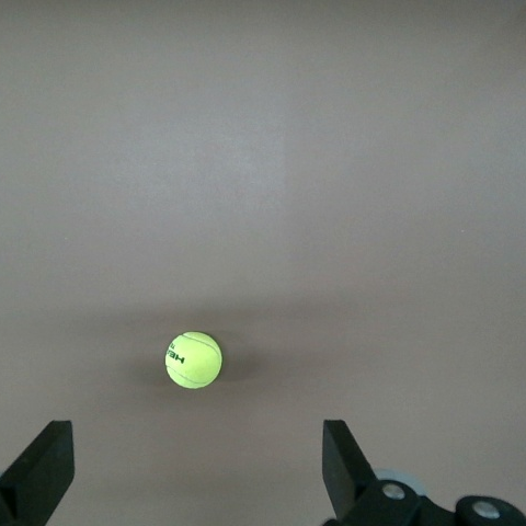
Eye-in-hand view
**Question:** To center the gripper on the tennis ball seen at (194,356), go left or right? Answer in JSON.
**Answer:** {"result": "left"}

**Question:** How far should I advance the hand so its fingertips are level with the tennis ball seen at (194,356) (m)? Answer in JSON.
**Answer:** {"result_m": 0.305}

